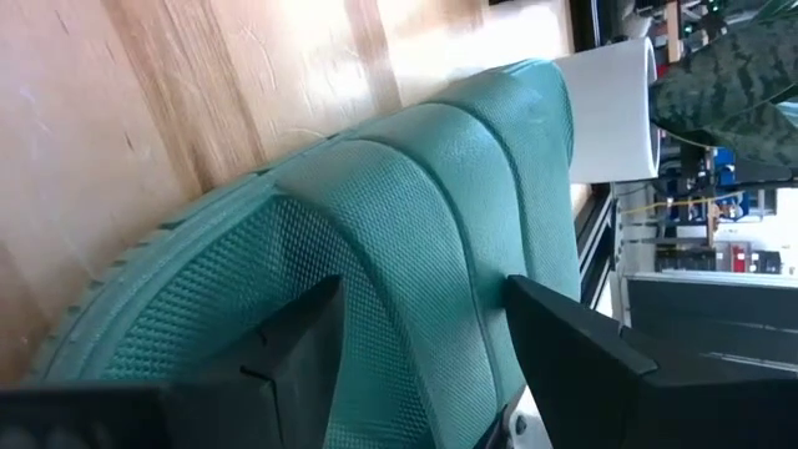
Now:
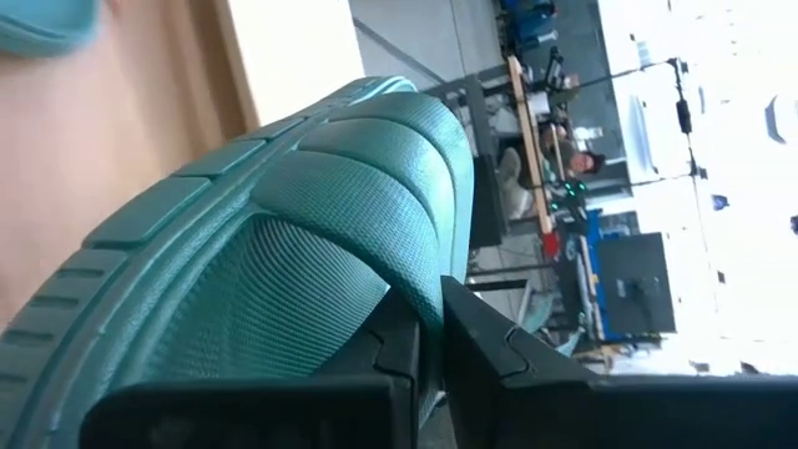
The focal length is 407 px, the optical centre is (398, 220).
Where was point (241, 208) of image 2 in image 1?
moved
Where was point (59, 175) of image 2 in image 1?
out of view
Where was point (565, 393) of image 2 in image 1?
on the gripper
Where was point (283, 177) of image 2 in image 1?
moved
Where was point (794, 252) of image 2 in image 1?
out of view
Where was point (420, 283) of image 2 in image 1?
moved
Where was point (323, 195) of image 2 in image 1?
moved
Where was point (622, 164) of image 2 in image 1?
out of view
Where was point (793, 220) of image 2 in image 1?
out of view
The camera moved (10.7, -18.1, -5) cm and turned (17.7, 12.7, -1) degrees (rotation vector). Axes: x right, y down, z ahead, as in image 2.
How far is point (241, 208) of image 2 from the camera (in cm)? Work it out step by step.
In image 1: it moved, so can't triangulate
Depth ~ 9.3 cm
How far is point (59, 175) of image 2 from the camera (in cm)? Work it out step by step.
In image 1: out of view, so can't triangulate
Depth ~ 21.5 cm
